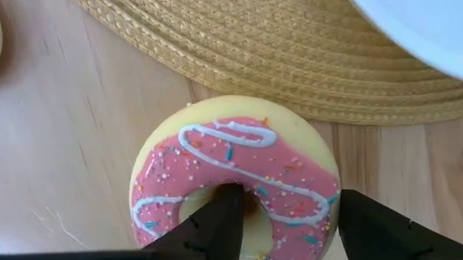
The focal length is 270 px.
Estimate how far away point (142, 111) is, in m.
0.116
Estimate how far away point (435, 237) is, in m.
0.065
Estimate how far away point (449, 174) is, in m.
0.136
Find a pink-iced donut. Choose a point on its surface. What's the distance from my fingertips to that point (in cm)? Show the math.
Where the fingertips would meet: at (293, 198), depth ~ 11.0 cm
Pink-iced donut: at (235, 139), depth ~ 8.8 cm
Forward = object depth - fingertip depth = 8.8 - 11.0 = -2.2 cm
Right of the fingertips ~ -2.1 cm
Down from the fingertips ~ -2.3 cm
Total distance = sqrt(forward**2 + right**2 + down**2) = sqrt((-2.2)**2 + (-2.1)**2 + (-2.3)**2) = 3.8 cm
